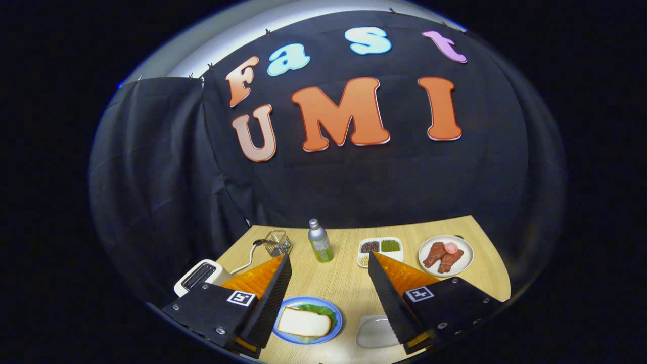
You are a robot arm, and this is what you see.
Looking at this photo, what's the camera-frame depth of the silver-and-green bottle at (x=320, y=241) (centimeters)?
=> ~50.3 centimeters
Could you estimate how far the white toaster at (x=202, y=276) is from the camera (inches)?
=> ~12.2 inches
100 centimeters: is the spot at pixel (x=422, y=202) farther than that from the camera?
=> no
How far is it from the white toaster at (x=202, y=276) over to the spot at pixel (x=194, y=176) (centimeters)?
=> ~82.2 centimeters
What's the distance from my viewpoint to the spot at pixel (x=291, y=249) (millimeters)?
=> ~648 millimeters
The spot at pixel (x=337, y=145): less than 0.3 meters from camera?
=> no
